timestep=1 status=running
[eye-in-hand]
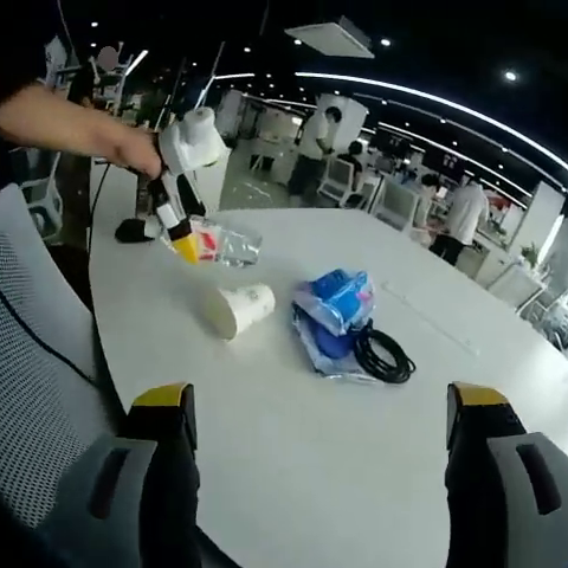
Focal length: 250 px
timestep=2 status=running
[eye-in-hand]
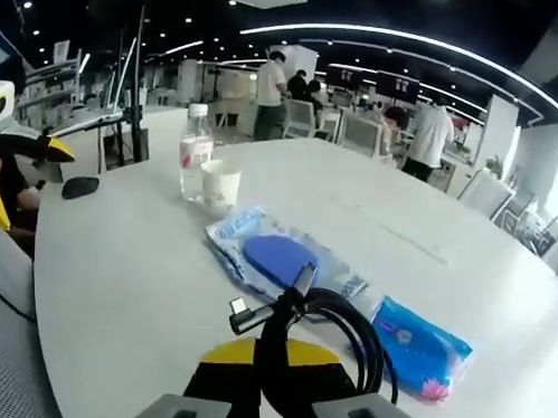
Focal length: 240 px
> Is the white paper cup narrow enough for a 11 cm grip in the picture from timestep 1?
yes
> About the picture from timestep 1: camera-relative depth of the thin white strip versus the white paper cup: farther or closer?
farther
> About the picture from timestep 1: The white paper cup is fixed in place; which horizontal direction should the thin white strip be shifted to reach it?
left
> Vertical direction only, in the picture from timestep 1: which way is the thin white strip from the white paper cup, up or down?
up
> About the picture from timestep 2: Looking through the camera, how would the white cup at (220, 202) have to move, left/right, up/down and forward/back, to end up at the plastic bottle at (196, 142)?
4.5 cm to the left, 10.3 cm up, 0.5 cm back
